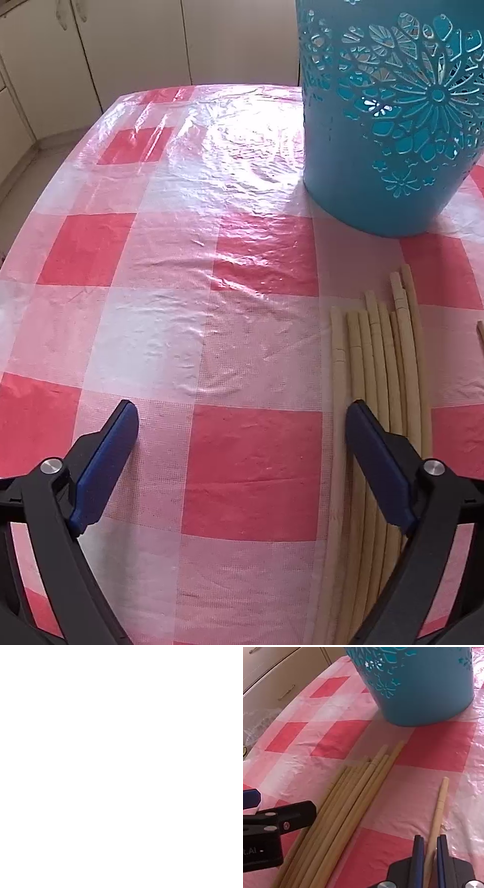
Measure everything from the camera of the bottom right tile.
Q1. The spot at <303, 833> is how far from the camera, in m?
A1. 0.172

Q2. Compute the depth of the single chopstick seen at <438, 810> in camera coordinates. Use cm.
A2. 13.5

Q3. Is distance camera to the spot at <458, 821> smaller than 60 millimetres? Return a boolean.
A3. false

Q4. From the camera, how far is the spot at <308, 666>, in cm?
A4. 132.7

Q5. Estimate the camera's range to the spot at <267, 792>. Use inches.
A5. 9.4

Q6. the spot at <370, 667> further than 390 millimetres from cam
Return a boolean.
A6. false

